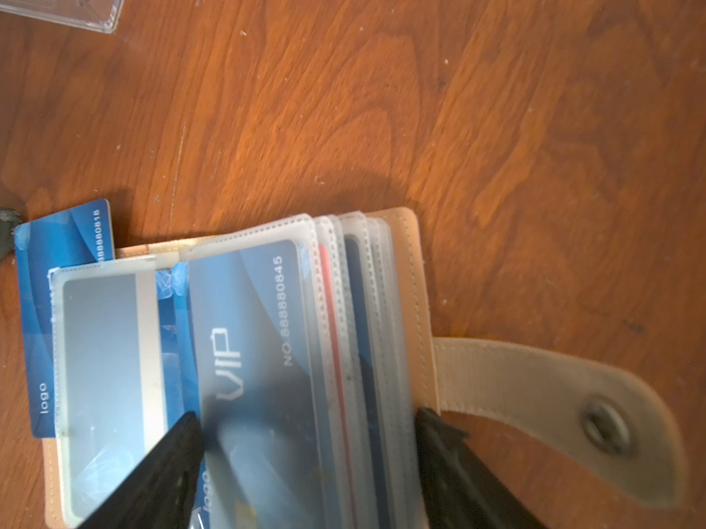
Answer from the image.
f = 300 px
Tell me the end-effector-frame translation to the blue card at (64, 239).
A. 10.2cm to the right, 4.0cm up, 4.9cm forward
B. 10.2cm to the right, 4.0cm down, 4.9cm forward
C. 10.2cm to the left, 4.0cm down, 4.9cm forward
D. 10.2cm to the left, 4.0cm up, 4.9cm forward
D.
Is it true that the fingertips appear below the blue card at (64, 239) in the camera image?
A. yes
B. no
A.
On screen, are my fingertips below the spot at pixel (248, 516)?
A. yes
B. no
B.
